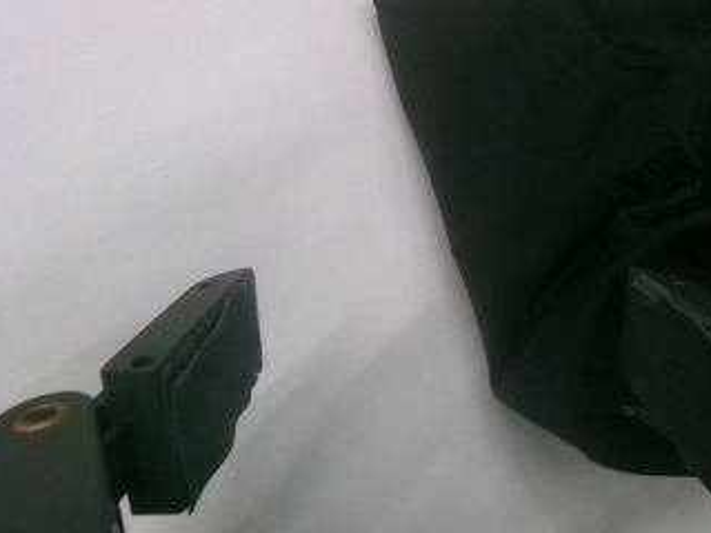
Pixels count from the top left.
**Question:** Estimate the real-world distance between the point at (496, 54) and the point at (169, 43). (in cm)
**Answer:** ~13.1 cm

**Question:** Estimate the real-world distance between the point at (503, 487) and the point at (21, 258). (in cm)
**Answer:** ~14.4 cm

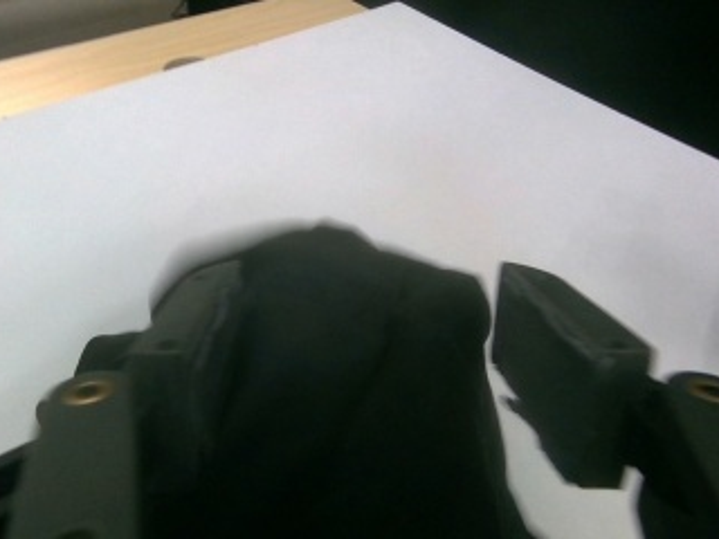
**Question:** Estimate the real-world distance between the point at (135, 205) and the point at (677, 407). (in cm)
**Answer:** ~25.1 cm

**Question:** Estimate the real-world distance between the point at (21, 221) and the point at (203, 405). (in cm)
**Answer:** ~21.4 cm

